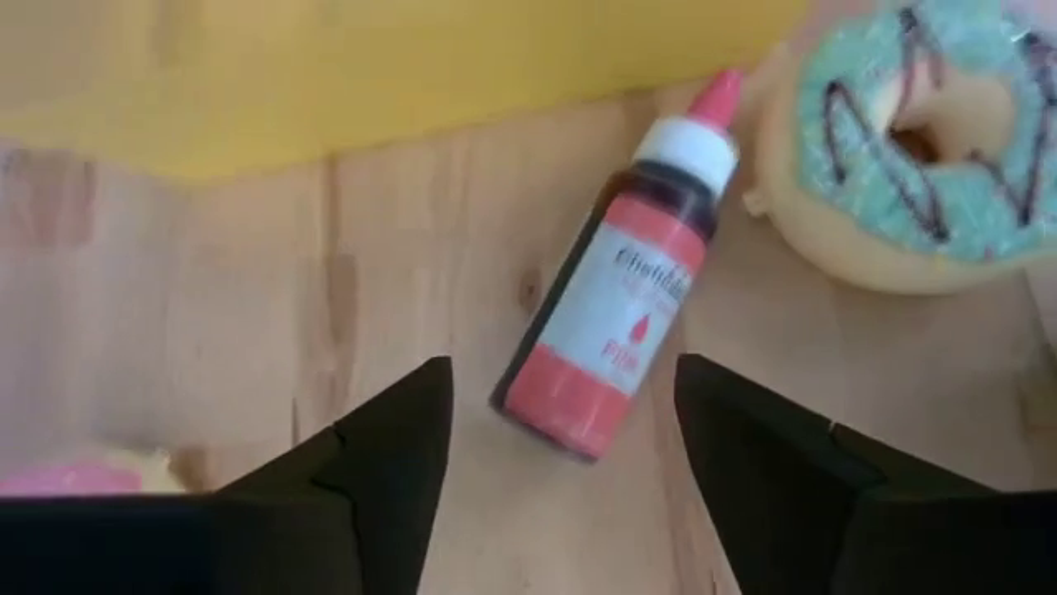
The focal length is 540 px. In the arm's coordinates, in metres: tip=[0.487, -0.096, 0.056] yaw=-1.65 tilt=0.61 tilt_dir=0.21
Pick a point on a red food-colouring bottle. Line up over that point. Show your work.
Red food-colouring bottle: at (620, 323)
Going straight down, the gripper lands at: (586, 388)
Offset right in the image ≈ 0.008 m
Offset up in the image ≈ 0.016 m
Image right, in the arm's axes = (cos(yaw), sin(yaw)) = (cos(-1.65), sin(-1.65)) = (-0.079, -0.997)
Image up, in the arm's axes = (-sin(yaw), cos(yaw)) = (0.997, -0.079)
Move = offset right · image right + offset up · image up = 0.008 · (-0.079, -0.997) + 0.016 · (0.997, -0.079) = (0.015, -0.009) m
New position = tip + move = (0.487, -0.096) + (0.015, -0.009) = (0.502, -0.105) m
Distance to move = √(0.015² + (-0.009)²) = 0.017 m
Lined up before moving (within 0.02 m)? 0.017 < 0.02, so yes
